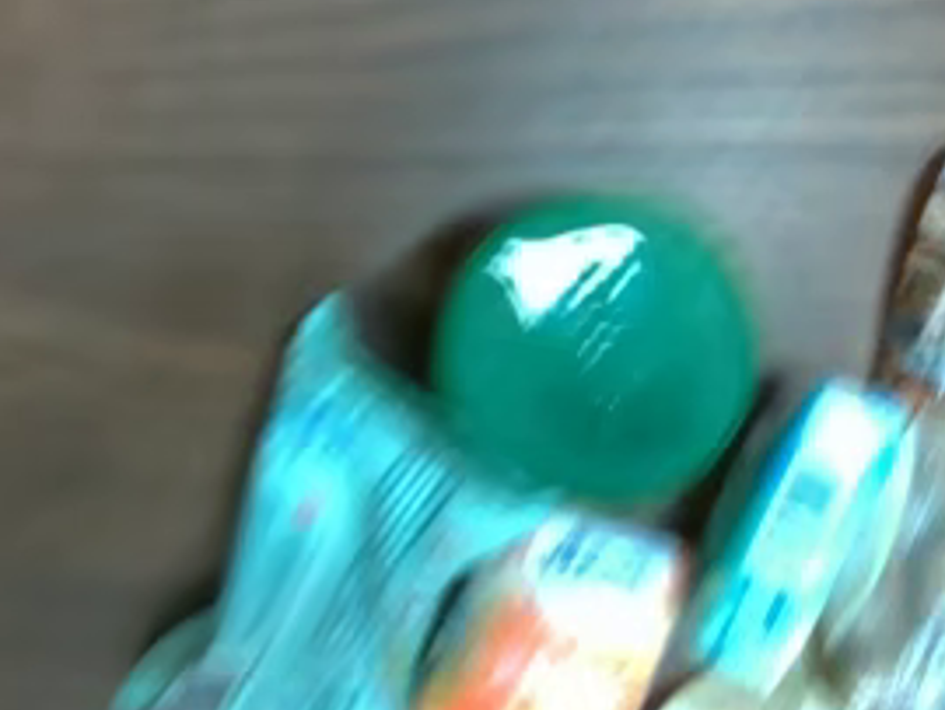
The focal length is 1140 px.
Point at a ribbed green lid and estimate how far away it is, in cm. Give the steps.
Location: (596, 337)
Opposite edges: (449, 294), (751, 394)
Size in the image = √((751 - 449)² + (394 - 294)²) = 318 px
Real size ≈ 6.4 cm
Distance = focal length · real size / size in the image = 1140 · 6.4 / 318 = 22.9 cm
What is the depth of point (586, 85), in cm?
30.4
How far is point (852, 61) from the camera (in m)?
0.311
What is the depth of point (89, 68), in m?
0.289
